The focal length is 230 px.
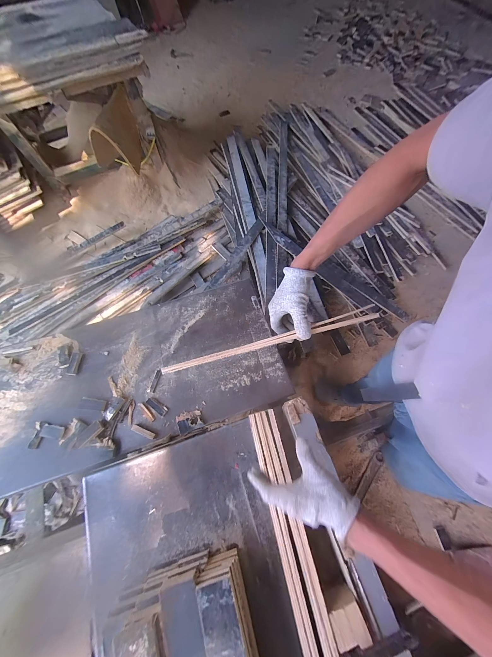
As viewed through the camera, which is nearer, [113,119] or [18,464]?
[18,464]

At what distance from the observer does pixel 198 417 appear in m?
0.600

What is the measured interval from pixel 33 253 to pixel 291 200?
1.903 metres

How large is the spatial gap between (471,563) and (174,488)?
1.558m

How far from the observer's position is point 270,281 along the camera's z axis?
1404 mm

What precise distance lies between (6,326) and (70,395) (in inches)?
47.74

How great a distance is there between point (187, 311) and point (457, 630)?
2.400 feet

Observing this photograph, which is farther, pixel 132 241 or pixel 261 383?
pixel 132 241

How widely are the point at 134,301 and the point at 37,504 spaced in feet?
3.263

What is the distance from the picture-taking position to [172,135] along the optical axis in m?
1.800

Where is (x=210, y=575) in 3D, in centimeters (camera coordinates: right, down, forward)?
(-6.6, 46.2, 42.5)

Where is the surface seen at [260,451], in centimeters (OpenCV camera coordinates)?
(3.2, 27.8, 51.5)

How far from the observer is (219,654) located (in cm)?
38.3

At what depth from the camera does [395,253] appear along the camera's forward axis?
1681 mm

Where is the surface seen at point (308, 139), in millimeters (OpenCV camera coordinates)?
(583, -1750, 2107)

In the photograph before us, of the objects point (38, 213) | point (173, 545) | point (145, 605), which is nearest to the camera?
point (145, 605)

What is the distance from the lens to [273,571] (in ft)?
1.677

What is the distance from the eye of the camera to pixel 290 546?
1.530ft

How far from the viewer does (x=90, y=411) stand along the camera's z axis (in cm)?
59.5

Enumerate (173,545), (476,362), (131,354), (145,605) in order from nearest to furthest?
1. (476,362)
2. (145,605)
3. (173,545)
4. (131,354)

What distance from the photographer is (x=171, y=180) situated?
178.5 centimetres

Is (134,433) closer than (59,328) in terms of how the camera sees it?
Yes

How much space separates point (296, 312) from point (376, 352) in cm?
133.8
